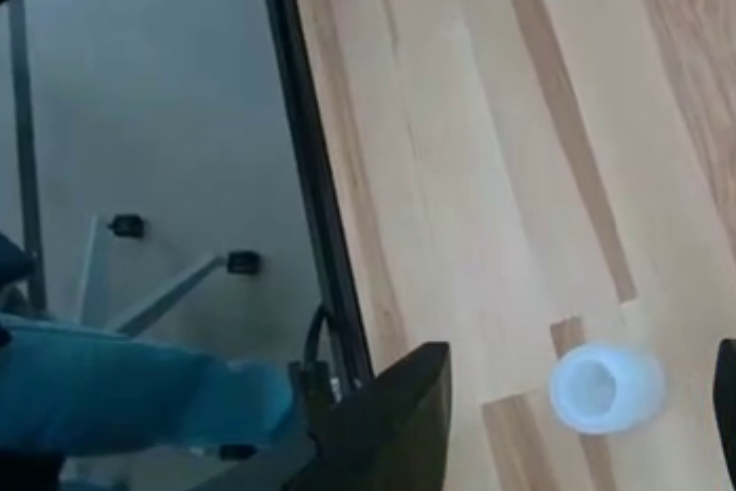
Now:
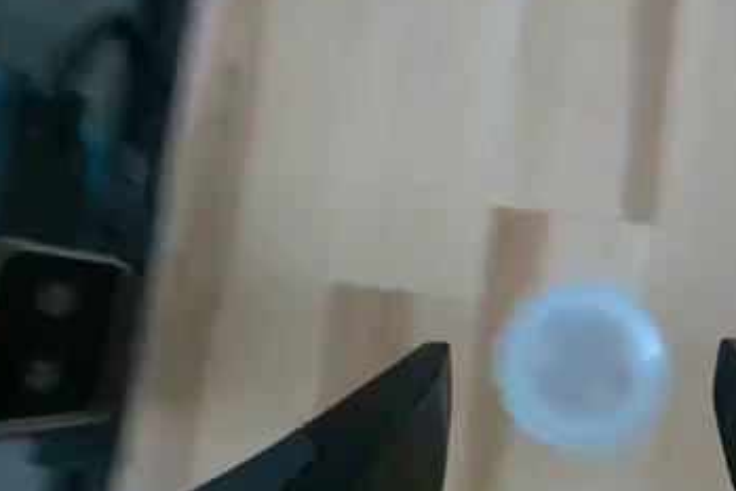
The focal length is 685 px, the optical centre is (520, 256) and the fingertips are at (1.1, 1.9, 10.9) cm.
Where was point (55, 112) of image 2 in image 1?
[316, 377]
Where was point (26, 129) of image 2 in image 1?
[307, 392]
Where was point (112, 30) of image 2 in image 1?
[321, 318]
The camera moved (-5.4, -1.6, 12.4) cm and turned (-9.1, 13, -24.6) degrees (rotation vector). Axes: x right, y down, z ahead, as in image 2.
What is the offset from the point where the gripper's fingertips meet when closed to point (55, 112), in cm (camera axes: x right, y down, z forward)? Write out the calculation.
Same point in image 1: (316, 377)
Lens distortion: small
Corrected for the turn = (316, 377) rotated by (9.1, -13, 24.6) degrees = (125, 136)
Shift in x = 125 − 55 = 70 px
Pixels from centre = 125 − 520 = -395 px
Depth = (focal length × move right − pixels from centre × move ahead) / shift = (685 × (-5.4) − (-395) × 12.4) / 70 = (-3699 − (-4898)) / 70 = 1199 / 70 = 17.1 cm
Right of the camera ≈ -11.8 cm
Down from the camera ≈ -3.6 cm
From the fingertips = (right, down, depth) − fingertips = (-11.8, -3.6, 17.1) − (1.1, 1.9, 10.9) = (-12.9, -5.5, 6.2) cm
Is that point where the fingertips would close? no
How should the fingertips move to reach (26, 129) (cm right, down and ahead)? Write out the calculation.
Same point in image 1: (307, 392)
Lens distortion: small
Corrected for the turn = (307, 392) rotated by (9.1, -13, 24.6) degrees = (108, 147)
Shift in x = 108 − 26 = 82 px
Pixels from centre = 108 − 520 = -412 px
Depth = (focal length × move right − pixels from centre × move ahead) / shift = (685 × (-5.4) − (-412) × 12.4) / 82 = (-3699 − (-5108.8)) / 82 = 1409.8 / 82 = 17.2 cm
Right of the camera ≈ -12.6 cm
Down from the camera ≈ -3.2 cm
From the fingertips = (right, down, depth) − fingertips = (-12.6, -3.2, 17.2) − (1.1, 1.9, 10.9) = (-13.7, -5.1, 6.3) cm
Is that point where the fingertips would close? no
